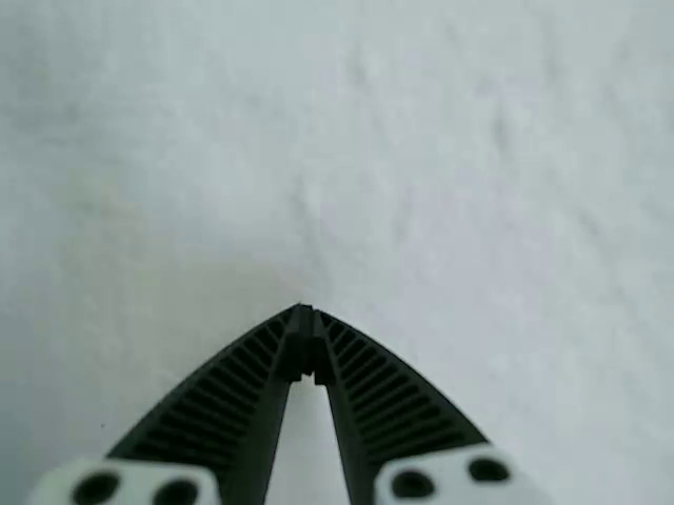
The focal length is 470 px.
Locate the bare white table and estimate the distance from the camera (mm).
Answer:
[337,138], 135 mm

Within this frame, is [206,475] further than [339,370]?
No

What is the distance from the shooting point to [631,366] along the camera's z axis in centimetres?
12.9

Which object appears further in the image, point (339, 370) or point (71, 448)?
point (71, 448)

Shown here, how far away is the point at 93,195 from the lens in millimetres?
142

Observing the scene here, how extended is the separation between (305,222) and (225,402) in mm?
59

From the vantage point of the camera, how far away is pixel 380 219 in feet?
0.440

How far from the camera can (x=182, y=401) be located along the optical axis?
9.1cm

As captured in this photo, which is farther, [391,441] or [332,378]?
[332,378]

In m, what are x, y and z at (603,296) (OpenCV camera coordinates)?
(0.072, 0.012, 0.129)

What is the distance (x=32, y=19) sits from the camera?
0.467 ft

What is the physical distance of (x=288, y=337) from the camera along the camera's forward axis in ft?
0.378

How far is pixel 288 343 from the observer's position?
0.115 meters

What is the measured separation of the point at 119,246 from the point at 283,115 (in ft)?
0.204

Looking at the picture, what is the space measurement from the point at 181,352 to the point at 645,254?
0.432 ft

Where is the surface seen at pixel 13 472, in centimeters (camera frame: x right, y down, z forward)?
(-10.0, 6.8, 14.5)

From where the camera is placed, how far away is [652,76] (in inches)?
4.99

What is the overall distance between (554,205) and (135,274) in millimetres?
121
